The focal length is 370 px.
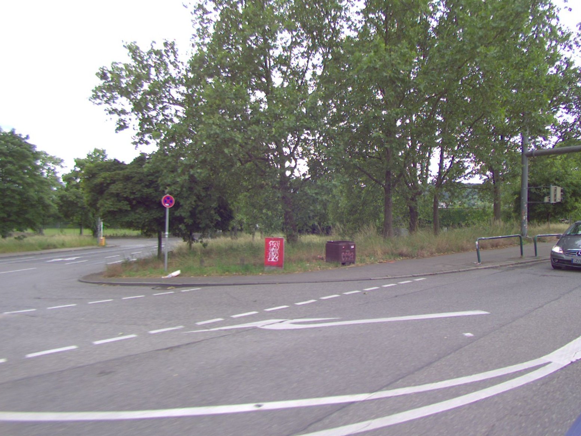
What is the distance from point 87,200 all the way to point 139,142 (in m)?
3.61

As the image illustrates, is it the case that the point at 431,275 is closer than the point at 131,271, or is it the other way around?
the point at 431,275

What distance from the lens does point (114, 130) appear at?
16.2m

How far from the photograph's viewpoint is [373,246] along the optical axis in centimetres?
1459

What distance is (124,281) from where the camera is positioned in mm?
11782

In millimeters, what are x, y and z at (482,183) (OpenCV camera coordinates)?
(15343, -2675, 28981)

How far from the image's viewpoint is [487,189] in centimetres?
3016

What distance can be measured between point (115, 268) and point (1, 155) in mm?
28680

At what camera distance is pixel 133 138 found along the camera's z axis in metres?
16.5

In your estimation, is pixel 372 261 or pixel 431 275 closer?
pixel 431 275

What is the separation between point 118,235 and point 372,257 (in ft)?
230

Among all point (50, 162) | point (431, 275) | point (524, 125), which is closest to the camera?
point (431, 275)

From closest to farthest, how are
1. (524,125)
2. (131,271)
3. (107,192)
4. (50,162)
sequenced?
(131,271) → (107,192) → (524,125) → (50,162)

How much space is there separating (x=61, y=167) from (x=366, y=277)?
253 ft

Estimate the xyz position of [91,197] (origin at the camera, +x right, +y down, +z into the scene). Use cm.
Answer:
(-869, -86, 1664)

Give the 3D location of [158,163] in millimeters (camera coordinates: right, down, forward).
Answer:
(-4760, -1882, 13630)

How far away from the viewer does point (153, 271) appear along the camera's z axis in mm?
13125

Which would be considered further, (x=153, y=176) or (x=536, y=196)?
(x=536, y=196)

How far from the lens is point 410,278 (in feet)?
32.8

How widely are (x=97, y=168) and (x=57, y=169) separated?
66.6 metres

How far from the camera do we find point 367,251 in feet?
46.2

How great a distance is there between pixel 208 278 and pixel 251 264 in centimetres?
164

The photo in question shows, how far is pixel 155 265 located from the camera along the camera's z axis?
14.4 metres
